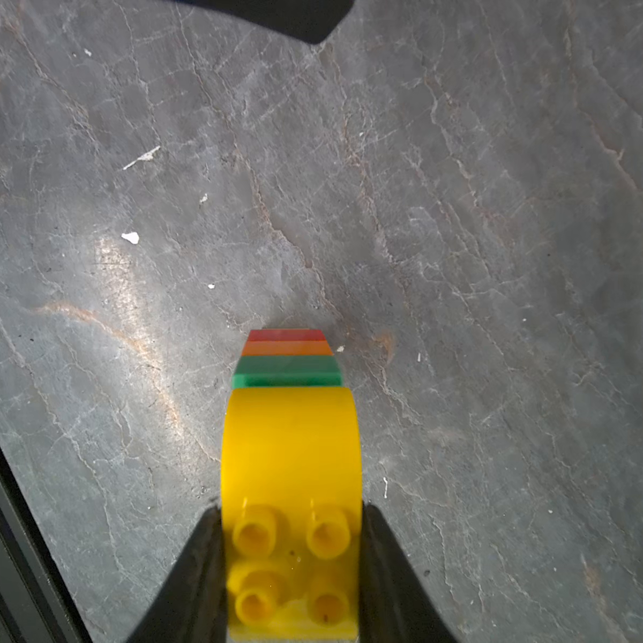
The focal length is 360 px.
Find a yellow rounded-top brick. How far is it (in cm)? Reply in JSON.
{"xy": [292, 461], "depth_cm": 8.1}
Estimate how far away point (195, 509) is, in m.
0.257
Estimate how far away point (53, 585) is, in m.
0.265
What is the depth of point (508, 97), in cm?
21.2
